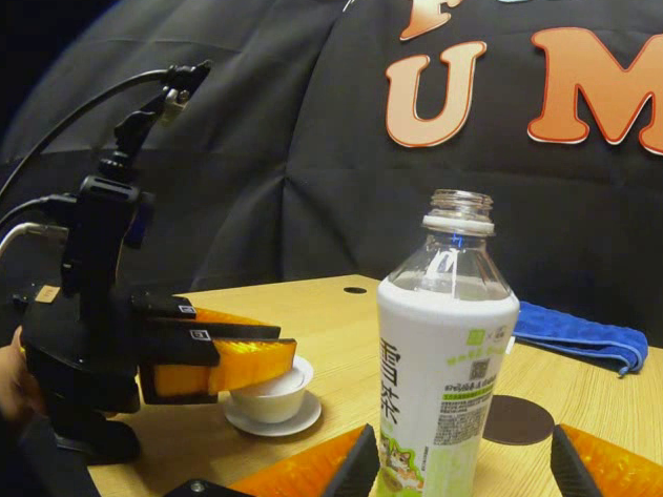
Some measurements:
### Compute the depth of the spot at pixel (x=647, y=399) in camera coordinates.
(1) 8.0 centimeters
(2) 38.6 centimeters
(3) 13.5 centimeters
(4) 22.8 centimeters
(4) 22.8 centimeters

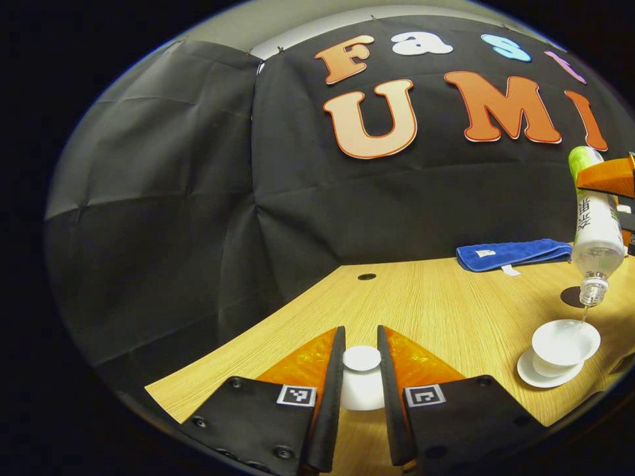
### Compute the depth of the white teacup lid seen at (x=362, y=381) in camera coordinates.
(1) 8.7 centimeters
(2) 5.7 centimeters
(1) 8.7 centimeters

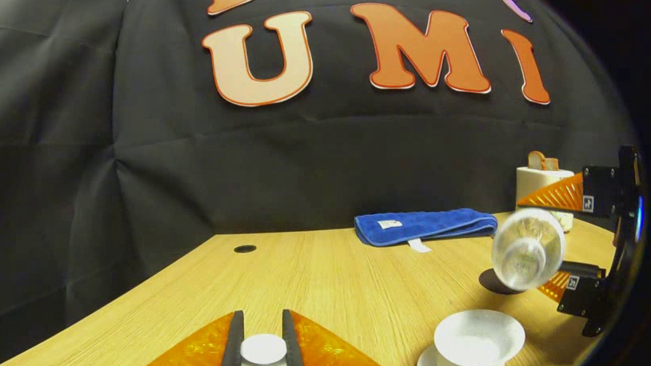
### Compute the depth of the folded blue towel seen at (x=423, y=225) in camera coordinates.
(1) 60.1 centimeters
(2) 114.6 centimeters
(1) 60.1 centimeters

